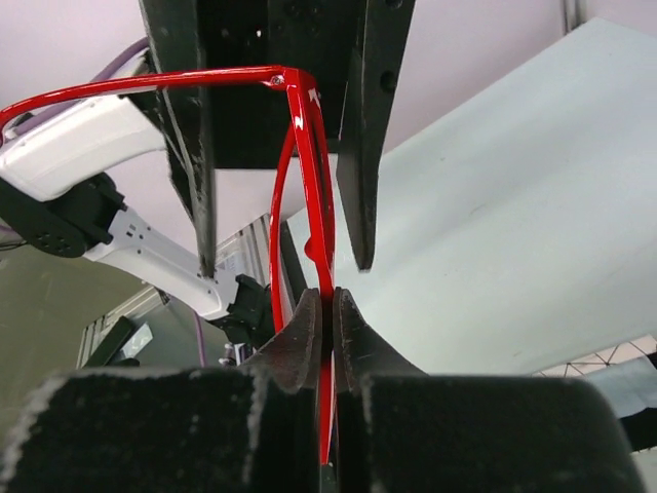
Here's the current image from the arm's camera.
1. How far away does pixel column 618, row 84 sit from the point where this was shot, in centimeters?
62.8 cm.
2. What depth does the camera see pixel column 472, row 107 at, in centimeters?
76.9 cm.
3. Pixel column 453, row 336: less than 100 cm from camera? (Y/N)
Y.
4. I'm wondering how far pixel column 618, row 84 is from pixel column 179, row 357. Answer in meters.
0.911 m.
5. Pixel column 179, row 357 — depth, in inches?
31.3 in.
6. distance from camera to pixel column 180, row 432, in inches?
1.2 in.
